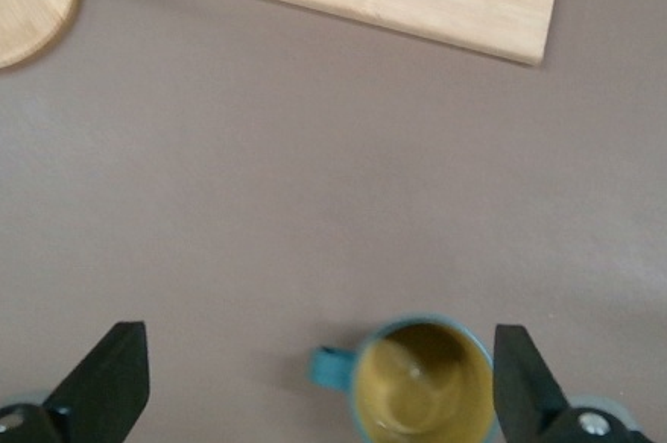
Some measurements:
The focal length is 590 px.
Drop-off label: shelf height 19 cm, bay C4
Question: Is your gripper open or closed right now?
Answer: It's open.

Question: Right or left: which way to slide the gripper toward the cup at (423, 395)?
Answer: right

Question: how far ahead of the gripper tips is the cup at (423, 395) along its axis
No need to be exact.
Answer: approx. 208 mm

Question: For the gripper to line up with the cup at (423, 395), what vertical move in the end effector's frame is needed? No need to be exact.
Answer: 126 mm down

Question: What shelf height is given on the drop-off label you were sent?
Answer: 19 cm

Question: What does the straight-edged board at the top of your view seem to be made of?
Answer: It seems to be made of light-coloured wood.

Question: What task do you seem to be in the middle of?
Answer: Probably reaching for the mug

